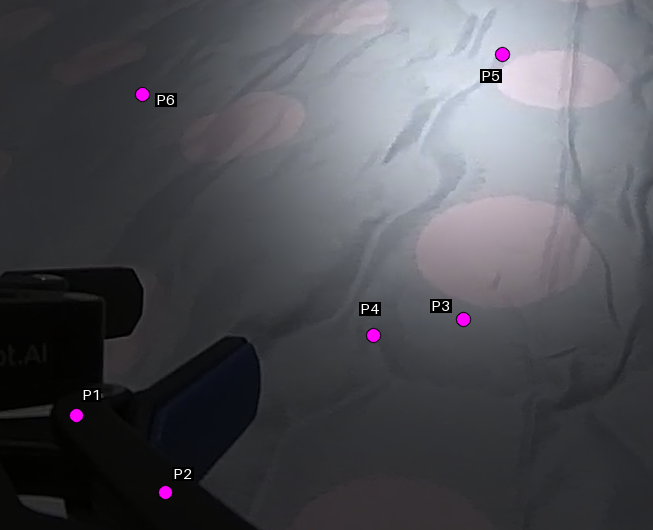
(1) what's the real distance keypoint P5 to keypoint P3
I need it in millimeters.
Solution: 223 mm
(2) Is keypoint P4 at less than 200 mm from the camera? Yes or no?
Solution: no
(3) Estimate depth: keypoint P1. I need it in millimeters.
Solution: 89 mm
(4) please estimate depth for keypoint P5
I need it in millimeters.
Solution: 440 mm
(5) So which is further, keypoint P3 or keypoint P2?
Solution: keypoint P3
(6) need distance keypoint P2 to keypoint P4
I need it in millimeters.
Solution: 215 mm
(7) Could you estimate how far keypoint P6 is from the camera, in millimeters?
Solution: 476 mm
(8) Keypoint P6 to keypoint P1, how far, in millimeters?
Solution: 416 mm
